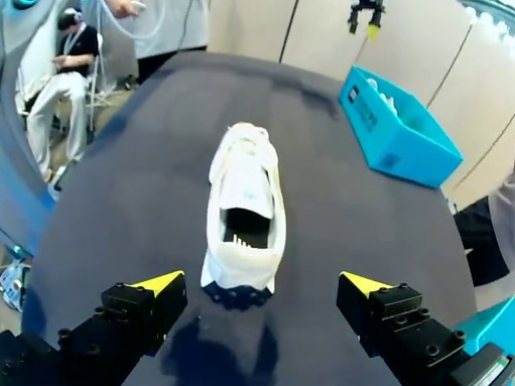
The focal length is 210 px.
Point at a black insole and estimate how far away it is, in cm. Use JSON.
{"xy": [245, 225], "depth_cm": 27.3}
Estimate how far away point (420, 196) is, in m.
0.460
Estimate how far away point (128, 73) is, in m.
1.667
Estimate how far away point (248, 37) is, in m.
1.324
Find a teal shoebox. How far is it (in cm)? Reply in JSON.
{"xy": [406, 144], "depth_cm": 39.0}
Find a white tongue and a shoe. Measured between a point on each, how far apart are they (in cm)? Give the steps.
White tongue: pixel (245, 189), depth ≈ 23.3 cm
Shoe: pixel (254, 262), depth ≈ 17.0 cm
Gap across the image ≈ 6.3 cm
Depth gap = 23.3 − 17.0 = 6.3 cm
Total distance = √(gap across the image² + depth gap²) = √(6.3² + 6.3²) = 8.9 cm
